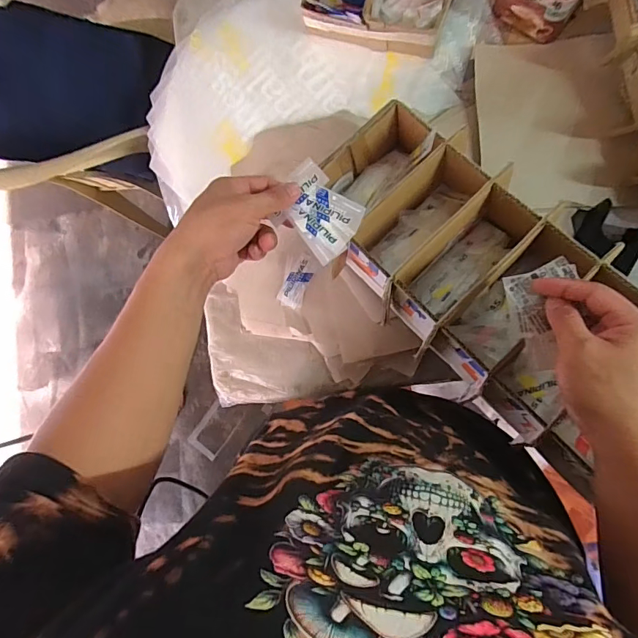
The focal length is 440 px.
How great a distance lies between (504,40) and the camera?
55.3cm

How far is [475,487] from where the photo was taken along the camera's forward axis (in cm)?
31.6

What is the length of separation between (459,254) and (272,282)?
23.2 centimetres

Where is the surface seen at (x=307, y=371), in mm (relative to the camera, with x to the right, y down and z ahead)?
(-15, 69, 577)

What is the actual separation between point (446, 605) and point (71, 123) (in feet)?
2.791

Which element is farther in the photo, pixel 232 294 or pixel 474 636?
pixel 232 294

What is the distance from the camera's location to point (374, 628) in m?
0.183

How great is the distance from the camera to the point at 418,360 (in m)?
0.530

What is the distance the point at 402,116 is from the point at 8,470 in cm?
49.6

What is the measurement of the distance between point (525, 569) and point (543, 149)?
0.471 m

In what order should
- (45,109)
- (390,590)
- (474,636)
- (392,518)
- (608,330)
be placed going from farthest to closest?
(45,109), (608,330), (392,518), (390,590), (474,636)

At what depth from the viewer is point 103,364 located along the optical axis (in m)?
0.340

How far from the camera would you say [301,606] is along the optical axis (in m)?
0.185

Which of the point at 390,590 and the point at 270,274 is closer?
the point at 390,590

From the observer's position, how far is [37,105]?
70.2 centimetres

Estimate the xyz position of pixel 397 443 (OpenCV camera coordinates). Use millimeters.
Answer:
(65, 104, 365)

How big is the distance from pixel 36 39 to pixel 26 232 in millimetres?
1055

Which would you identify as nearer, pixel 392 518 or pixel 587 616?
pixel 587 616

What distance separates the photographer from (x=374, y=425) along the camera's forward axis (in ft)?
1.309

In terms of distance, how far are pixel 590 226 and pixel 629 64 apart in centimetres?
18.4

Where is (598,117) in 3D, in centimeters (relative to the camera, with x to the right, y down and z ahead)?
(32.5, -23.4, 50.7)

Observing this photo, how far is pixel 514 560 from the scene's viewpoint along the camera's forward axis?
24.5 cm

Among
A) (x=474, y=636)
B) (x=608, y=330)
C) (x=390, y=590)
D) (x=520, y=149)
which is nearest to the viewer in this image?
(x=474, y=636)
